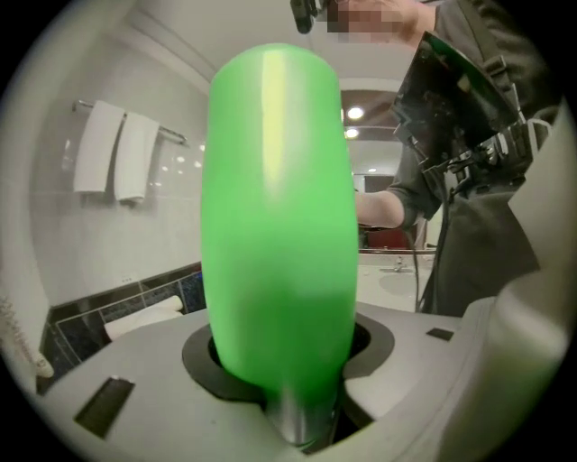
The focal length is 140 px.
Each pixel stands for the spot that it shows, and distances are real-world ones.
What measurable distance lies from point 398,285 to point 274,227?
1021 mm

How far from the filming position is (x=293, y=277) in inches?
1.87

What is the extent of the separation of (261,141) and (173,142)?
0.937 meters

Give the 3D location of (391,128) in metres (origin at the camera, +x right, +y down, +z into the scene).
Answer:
(0.909, -0.846, 0.842)

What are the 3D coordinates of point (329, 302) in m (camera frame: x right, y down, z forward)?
(0.018, 0.032, 0.051)

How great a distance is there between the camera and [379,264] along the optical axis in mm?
979

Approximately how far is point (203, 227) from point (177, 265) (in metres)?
0.863

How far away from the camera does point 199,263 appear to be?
0.796 meters

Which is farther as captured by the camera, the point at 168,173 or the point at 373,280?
the point at 373,280

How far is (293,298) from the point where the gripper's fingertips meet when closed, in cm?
6.8

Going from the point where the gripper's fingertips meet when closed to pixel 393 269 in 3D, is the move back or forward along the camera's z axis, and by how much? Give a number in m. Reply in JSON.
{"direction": "forward", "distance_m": 0.778}

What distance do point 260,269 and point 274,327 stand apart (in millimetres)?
25

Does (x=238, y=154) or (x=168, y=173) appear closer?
(x=238, y=154)

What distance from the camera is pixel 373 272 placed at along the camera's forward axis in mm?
864

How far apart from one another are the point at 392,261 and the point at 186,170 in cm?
164.2

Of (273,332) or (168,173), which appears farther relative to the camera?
(168,173)

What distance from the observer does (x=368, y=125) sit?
896 mm

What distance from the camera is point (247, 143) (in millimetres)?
49

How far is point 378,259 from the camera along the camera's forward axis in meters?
0.985

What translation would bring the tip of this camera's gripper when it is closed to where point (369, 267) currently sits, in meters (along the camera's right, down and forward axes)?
(0.645, 0.273, 0.842)

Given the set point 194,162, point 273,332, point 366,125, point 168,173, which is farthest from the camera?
point 366,125

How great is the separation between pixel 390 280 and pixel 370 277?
0.142 meters

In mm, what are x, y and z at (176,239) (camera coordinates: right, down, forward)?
(-629, 76, 649)

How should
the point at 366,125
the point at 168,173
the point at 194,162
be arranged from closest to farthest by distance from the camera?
the point at 168,173 → the point at 194,162 → the point at 366,125

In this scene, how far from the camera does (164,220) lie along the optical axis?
1.902 ft

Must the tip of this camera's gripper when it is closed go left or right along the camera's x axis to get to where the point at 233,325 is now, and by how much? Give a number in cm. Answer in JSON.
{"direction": "left", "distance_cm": 3.1}

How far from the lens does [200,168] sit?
782mm
